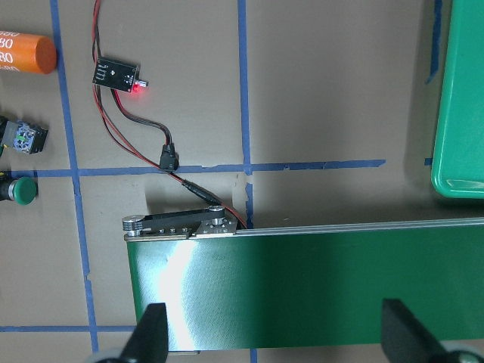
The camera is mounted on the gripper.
what move, relative to the hand itself, reaches the green button near <24, 188>
A. right by 310 mm, up by 14 mm, forward by 311 mm
B. left by 310 mm, up by 14 mm, forward by 311 mm
B. left by 310 mm, up by 14 mm, forward by 311 mm
